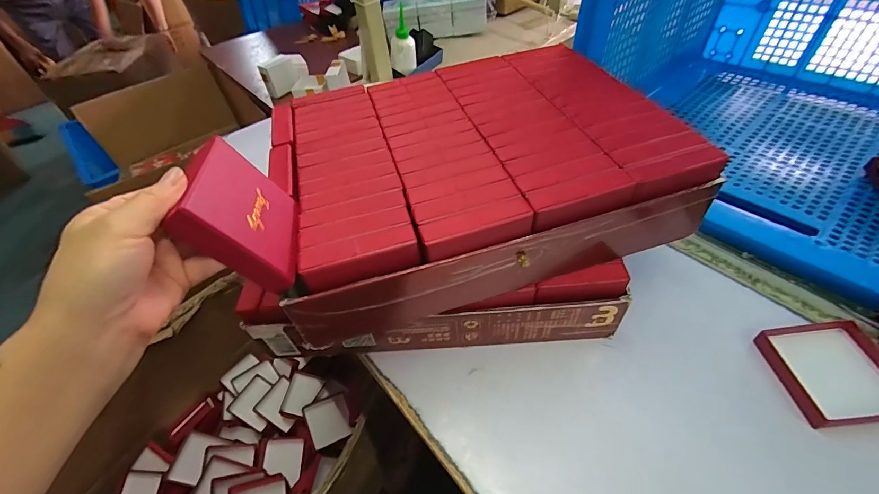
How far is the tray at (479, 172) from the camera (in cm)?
41.4
